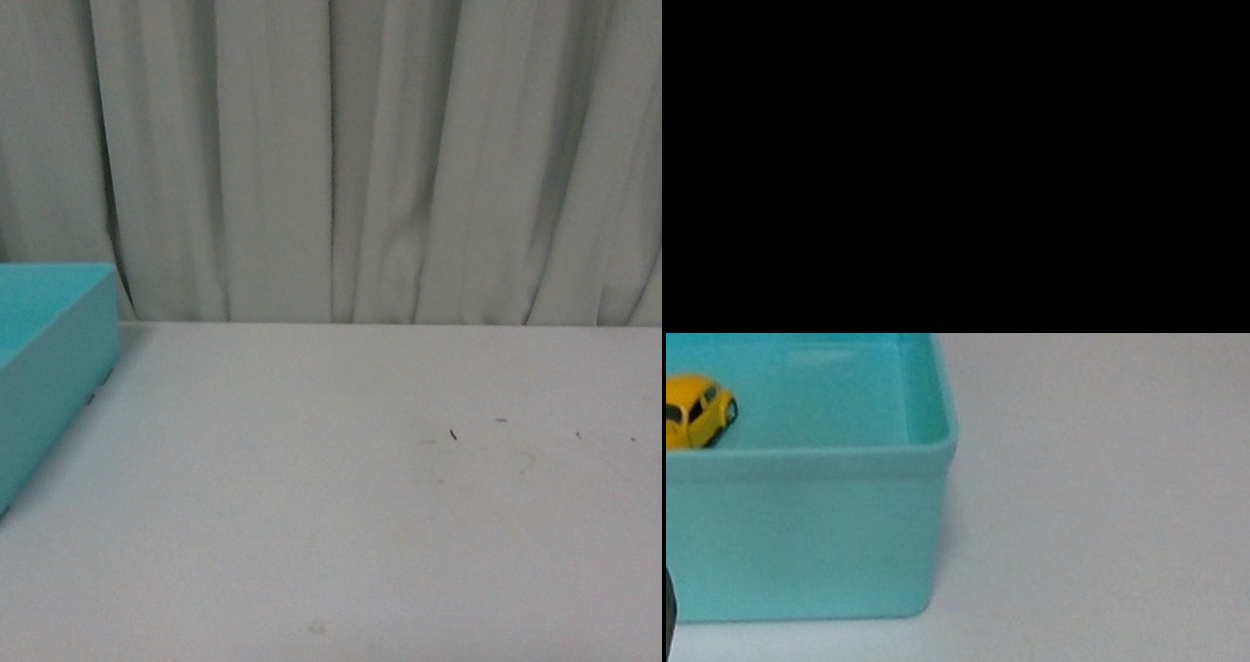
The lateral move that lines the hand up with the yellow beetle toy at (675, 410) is 5in to the left.
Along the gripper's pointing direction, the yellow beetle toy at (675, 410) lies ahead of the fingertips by 12in.
